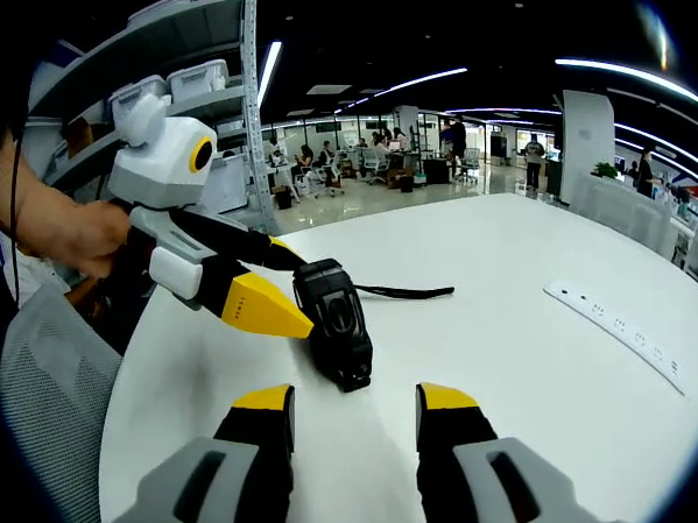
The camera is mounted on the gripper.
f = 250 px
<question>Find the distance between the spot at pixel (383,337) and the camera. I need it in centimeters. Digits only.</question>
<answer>23.6</answer>
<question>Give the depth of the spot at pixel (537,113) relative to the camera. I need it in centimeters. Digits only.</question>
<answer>385.0</answer>
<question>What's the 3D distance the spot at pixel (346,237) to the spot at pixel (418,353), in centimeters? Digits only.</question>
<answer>32.2</answer>
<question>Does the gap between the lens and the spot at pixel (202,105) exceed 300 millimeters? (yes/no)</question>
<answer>yes</answer>
